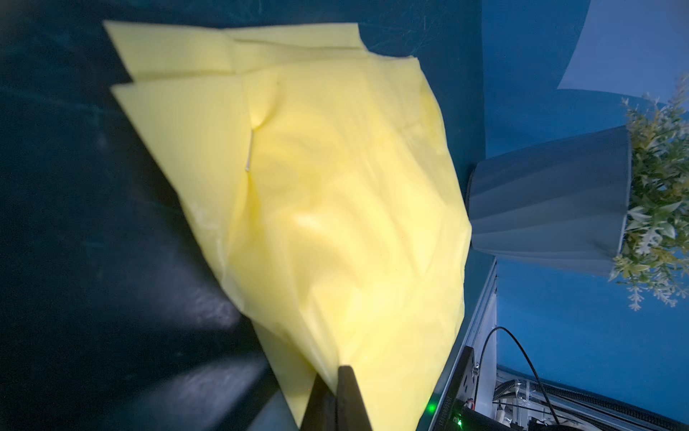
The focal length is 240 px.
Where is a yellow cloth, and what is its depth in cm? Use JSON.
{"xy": [290, 129], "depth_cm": 8.0}
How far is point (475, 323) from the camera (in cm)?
35.2
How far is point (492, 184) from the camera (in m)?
0.251
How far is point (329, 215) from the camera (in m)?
0.091
